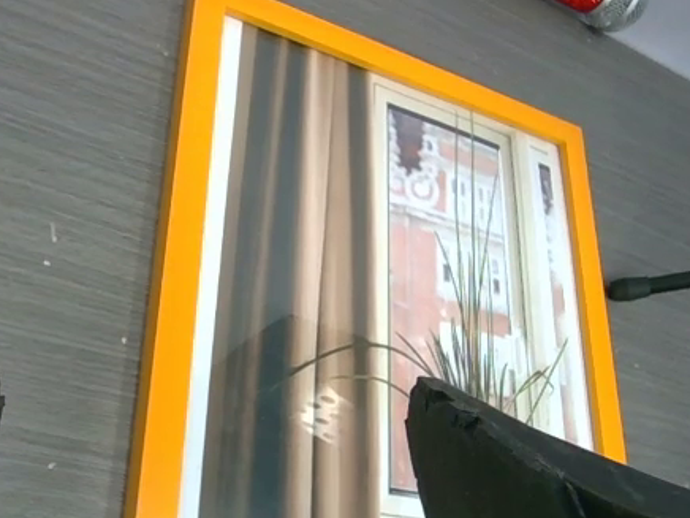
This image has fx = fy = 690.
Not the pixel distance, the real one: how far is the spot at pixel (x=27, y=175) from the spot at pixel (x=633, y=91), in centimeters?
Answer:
56.9 cm
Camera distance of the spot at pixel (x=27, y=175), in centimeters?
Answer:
34.1 cm
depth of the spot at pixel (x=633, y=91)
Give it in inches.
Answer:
27.5 in
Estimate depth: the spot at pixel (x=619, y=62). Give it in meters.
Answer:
0.704 m
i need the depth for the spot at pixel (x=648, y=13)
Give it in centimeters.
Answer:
71.5 cm
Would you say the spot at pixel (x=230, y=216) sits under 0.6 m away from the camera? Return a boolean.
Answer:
True
